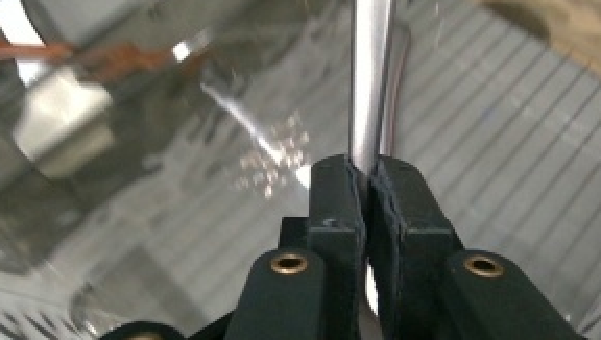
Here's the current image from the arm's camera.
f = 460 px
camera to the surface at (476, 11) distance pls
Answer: 231 mm
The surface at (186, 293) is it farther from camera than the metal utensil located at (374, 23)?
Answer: yes
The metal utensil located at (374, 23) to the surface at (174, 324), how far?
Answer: 143 mm
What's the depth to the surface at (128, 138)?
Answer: 181 mm
